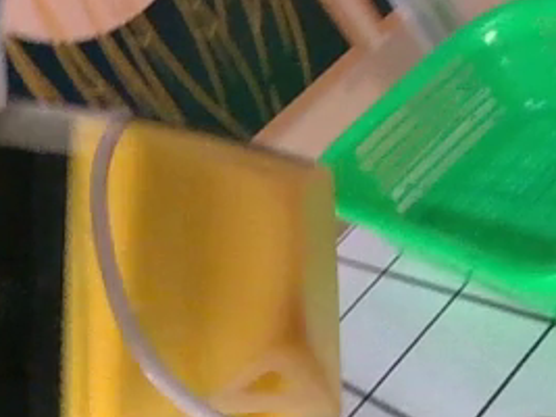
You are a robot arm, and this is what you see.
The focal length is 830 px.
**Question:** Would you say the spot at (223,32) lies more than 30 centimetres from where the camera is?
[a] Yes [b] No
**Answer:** a

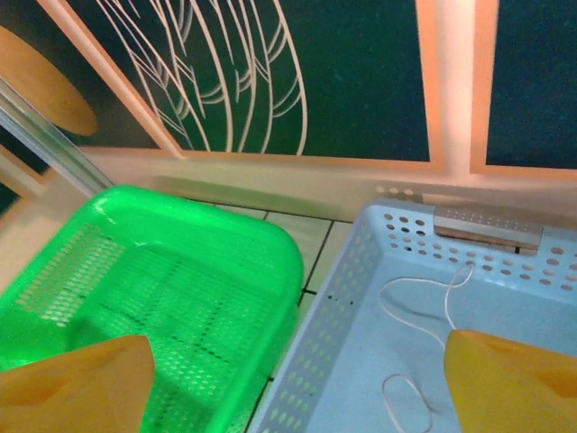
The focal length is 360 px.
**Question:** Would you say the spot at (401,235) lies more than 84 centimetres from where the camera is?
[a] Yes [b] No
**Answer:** b

